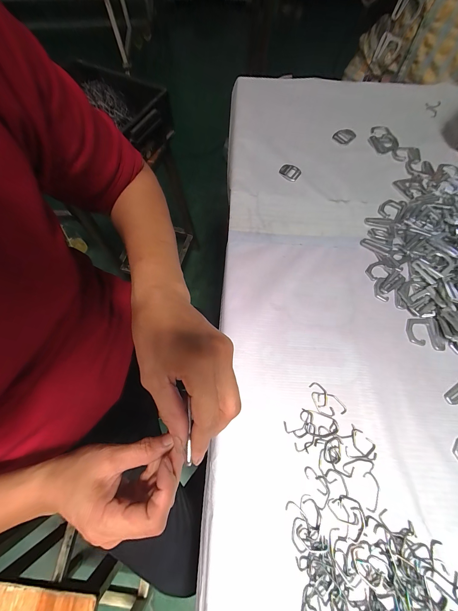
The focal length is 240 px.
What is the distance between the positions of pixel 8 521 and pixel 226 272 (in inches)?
13.61

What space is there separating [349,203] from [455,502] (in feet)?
1.49

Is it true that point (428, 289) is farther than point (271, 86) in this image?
No

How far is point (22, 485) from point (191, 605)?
1124mm

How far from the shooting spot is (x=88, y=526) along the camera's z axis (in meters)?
0.17

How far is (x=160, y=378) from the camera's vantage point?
0.554ft

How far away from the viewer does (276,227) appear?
1.375 feet

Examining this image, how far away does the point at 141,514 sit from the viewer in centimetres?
17.1

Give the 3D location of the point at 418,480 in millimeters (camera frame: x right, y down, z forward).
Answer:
(228, 210, 288)

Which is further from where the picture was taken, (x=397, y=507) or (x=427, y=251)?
(x=427, y=251)

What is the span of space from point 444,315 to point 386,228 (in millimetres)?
169

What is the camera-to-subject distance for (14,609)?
1.205 ft

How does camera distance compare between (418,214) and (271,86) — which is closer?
(418,214)

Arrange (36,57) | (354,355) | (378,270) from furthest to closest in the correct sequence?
(378,270), (354,355), (36,57)

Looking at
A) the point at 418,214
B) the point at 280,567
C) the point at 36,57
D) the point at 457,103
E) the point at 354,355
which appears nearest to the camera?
the point at 36,57

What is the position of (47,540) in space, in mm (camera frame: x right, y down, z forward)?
(-645, 837, 853)

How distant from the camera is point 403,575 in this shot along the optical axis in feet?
0.84

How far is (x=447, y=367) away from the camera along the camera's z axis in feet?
1.11

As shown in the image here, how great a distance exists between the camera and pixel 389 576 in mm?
256

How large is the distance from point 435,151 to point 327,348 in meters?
0.51

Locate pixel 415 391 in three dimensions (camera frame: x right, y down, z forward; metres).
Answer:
(0.253, 0.117, 0.325)

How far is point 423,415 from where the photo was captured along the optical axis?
0.31 metres

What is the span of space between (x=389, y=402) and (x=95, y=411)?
1.238ft
